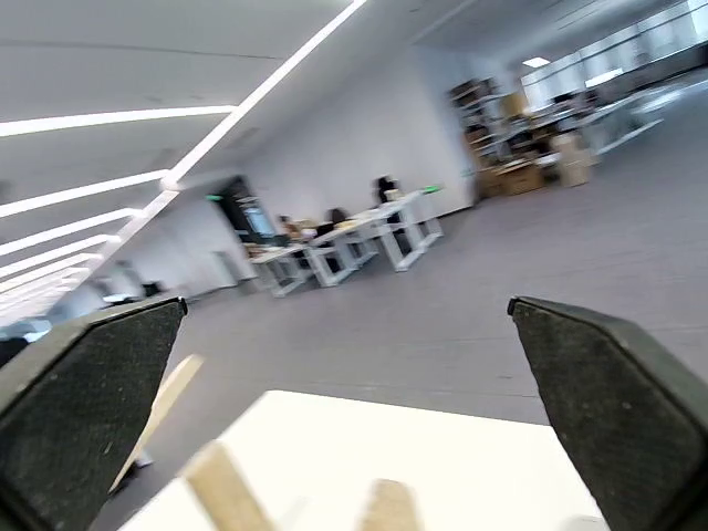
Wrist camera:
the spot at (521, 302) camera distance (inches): 4
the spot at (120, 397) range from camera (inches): 3
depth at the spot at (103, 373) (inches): 3
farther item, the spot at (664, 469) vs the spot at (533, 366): spot at (533, 366)
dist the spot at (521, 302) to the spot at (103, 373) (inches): 4
